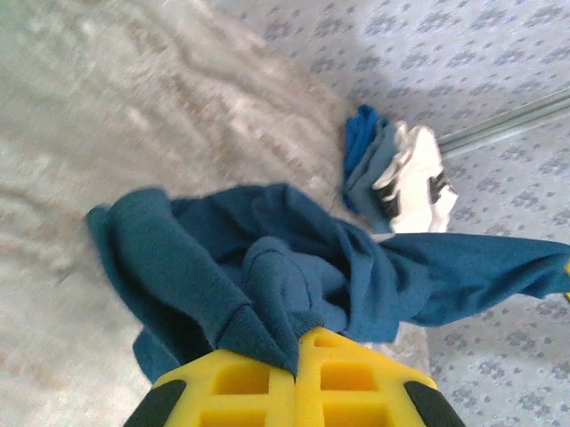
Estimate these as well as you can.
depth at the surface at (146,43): 0.439 m
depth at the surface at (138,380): 0.338 m
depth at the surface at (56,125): 0.342 m
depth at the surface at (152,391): 0.060 m
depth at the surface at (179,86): 0.459 m
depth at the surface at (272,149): 0.557 m
